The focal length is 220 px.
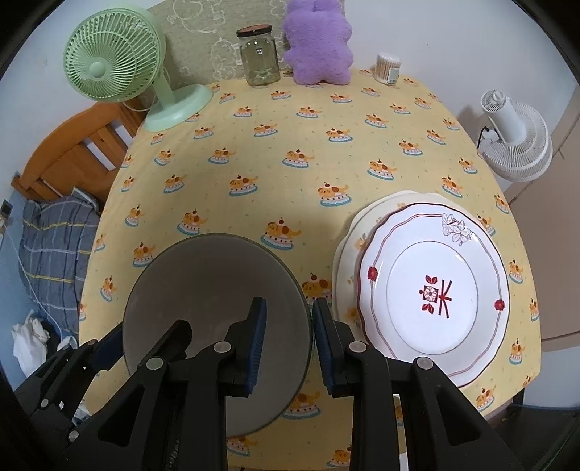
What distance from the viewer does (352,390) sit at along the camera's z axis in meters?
0.065

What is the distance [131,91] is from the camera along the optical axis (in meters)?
0.252

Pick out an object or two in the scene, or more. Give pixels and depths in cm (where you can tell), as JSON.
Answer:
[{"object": "white floor fan", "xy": [515, 138]}, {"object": "bowl", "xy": [214, 290], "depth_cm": 15.0}, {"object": "glass jar", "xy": [259, 58]}, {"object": "green fan", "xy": [109, 69]}, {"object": "purple plush", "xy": [319, 44]}]

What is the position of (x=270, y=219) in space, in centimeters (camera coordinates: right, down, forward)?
(-2.0, -3.4, 25.6)

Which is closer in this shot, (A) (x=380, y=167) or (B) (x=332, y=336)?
(B) (x=332, y=336)

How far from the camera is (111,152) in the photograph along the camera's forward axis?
0.531m

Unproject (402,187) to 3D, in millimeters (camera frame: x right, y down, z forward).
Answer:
(150, -79, 258)

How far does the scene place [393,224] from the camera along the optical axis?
18.6cm

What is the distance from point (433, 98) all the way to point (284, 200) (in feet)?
1.510

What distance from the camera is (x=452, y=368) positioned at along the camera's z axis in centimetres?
13.4

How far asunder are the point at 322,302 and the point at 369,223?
11.6cm

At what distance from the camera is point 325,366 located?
76mm

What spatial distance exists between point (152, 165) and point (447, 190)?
0.477m

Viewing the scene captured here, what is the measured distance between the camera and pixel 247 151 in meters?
0.305

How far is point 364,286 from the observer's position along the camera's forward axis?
0.545ft

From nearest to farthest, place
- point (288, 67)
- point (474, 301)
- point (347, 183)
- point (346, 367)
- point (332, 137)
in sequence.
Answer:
point (346, 367) < point (474, 301) < point (347, 183) < point (332, 137) < point (288, 67)

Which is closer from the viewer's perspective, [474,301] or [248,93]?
[474,301]

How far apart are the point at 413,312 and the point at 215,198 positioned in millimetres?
262
